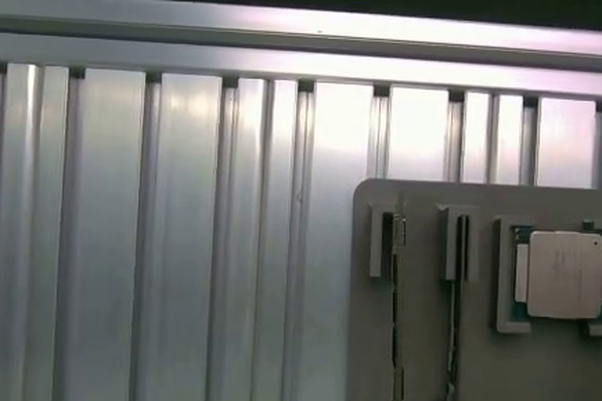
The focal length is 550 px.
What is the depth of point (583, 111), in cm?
29.1
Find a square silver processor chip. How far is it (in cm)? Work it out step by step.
Position in the image: (563, 284)
Endpoints: (563, 318), (566, 233)
Size in pixels = √((566 − 563)² + (318 − 233)²) = 85 px
Actual size ≈ 4.3 cm
Distance from the camera = focal length × actual size ÷ size in pixels = 550 × 4.3 ÷ 85 = 27.8 cm
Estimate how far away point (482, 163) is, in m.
0.29
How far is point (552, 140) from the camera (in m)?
0.29
